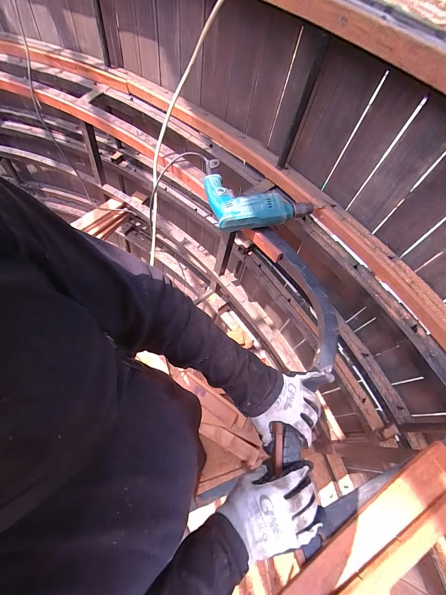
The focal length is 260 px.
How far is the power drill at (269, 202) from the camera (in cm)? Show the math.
Edges: (205, 164), (312, 213)
Real size: about 28.3 cm
Apparent size = sqrt((312 - 205)^2 + (213 - 164)^2) = 118 px
Depth = focal length * real size / apparent size = 260 * 28.3 / 118 = 62.4 cm
